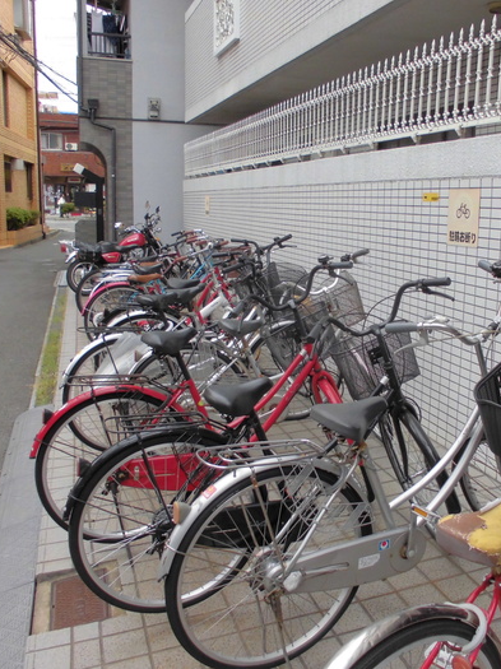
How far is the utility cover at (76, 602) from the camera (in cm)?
251.8
